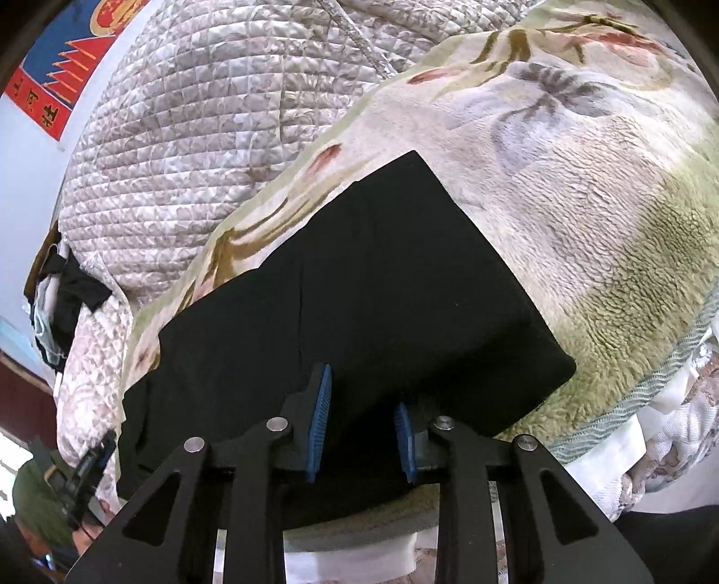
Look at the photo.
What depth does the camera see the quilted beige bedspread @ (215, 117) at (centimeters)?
35.5 centimeters
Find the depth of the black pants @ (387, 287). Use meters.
0.134 meters
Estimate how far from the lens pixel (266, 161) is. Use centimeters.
42.4 centimeters
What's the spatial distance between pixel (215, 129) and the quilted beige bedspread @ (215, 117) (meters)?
0.023 meters
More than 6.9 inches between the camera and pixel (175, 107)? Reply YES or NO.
YES
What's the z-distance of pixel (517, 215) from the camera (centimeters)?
12.8 centimeters
